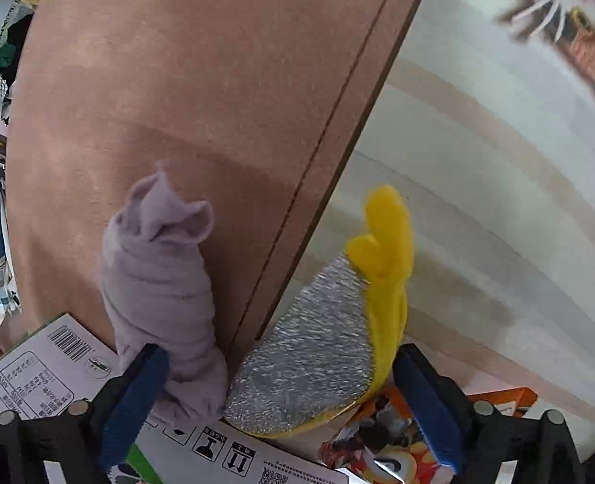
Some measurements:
Query: Is pixel <99, 181> more remote from the camera than pixel <470, 123>?
Result: Yes.
Query: Is pixel <187, 302> more remote from the camera than pixel <430, 127>?
Result: Yes.
Query: Say how far pixel <99, 181> is from pixel <509, 211>. In centimetres, please.
Result: About 19.0 cm.
